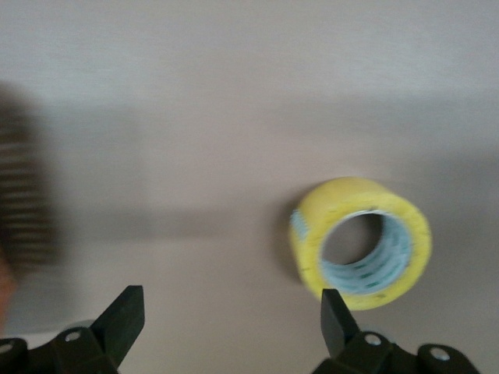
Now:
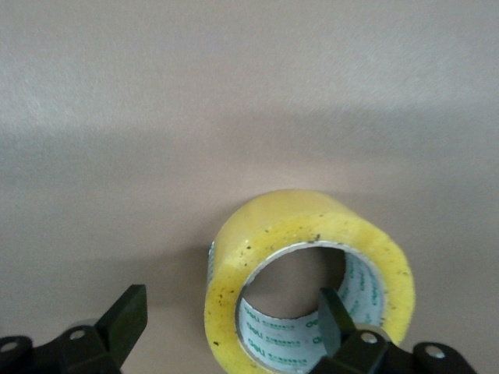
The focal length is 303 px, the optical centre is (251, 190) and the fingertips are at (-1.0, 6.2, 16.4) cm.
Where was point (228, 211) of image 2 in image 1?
[305, 189]
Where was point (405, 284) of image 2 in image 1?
[426, 240]
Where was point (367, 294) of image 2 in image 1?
[398, 247]
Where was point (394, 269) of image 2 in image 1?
[419, 230]
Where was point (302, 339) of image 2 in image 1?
[353, 275]
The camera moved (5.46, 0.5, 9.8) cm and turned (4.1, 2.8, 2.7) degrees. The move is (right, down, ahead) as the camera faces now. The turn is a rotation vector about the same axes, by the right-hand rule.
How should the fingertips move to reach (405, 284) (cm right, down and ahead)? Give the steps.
In image 1: (426, 240)
Lens distortion: small
With the camera's turn undone = (426, 240) rotated by (-4.1, -2.8, -2.7) degrees = (412, 253)
Disparity in y = 253 − 284 = -31 px
Pixels from centre = 253 − 190 = 63 px
Depth = (focal length × move down − pixels from centre × move ahead) / disparity = (303 × 0.5 − 63 × 9.8) / (-31) = (151.5 − 617.4) / (-31) = -465.9 / (-31) = 15.0 cm
Right of the camera = (x − centre x) × depth / focal length = (405 − 251) × 15.0 / 303 = 7.6 cm
Down from the camera = (y − centre y) × depth / focal length = (284 − 190) × 15.0 / 303 = 4.7 cm
From the fingertips = (right, down, depth) − fingertips = (7.6, 4.7, 15.0) − (-1.0, 6.2, 16.4) = (8.6, -1.5, -1.4) cm
Between the fingers? no
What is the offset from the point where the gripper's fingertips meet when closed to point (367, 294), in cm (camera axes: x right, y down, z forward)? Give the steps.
In image 1: (398, 247)
Lens distortion: small
With the camera's turn undone = (398, 247) rotated by (-4.1, -2.8, -2.7) degrees = (385, 262)
Disparity in y = 262 − 294 = -32 px
Pixels from centre = 262 − 190 = 72 px
Depth = (focal length × move down − pixels from centre × move ahead) / disparity = (303 × 0.5 − 72 × 9.8) / (-32) = (151.5 − 705.6) / (-32) = -554.1 / (-32) = 17.3 cm
Right of the camera = (x − centre x) × depth / focal length = (367 − 251) × 17.3 / 303 = 6.6 cm
Down from the camera = (y − centre y) × depth / focal length = (294 − 190) × 17.3 / 303 = 5.9 cm
From the fingertips = (right, down, depth) − fingertips = (6.6, 5.9, 17.3) − (-1.0, 6.2, 16.4) = (7.6, -0.3, 0.9) cm
Between the fingers? no
